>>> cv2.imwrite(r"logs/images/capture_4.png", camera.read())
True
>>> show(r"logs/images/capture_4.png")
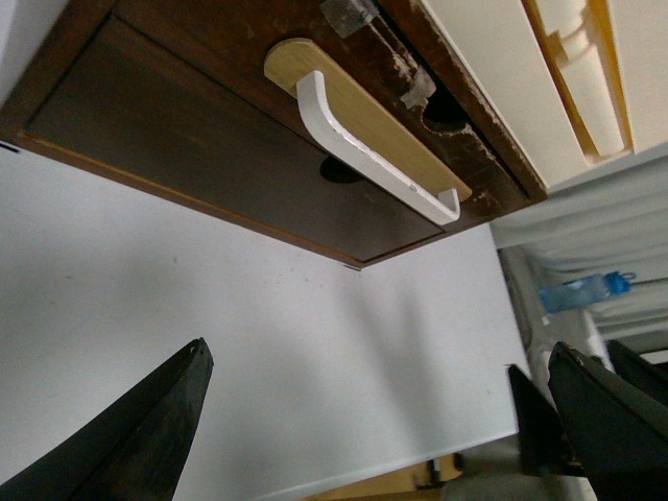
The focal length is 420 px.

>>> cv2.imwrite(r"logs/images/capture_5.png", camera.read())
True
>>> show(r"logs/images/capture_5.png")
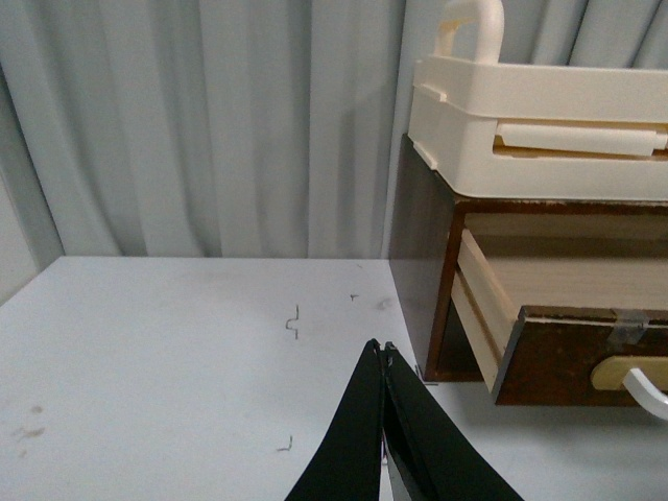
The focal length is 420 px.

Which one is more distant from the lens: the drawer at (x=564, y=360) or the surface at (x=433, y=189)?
surface at (x=433, y=189)
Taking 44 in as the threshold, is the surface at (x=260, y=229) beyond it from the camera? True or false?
False.
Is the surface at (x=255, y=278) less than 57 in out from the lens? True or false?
True.
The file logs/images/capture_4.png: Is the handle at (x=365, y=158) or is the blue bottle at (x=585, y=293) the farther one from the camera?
blue bottle
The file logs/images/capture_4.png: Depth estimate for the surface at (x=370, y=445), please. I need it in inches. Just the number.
15.8
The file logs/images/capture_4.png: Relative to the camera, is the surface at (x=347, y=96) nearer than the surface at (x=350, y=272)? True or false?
True.
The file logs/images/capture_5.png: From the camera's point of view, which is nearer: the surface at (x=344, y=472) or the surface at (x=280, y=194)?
surface at (x=344, y=472)
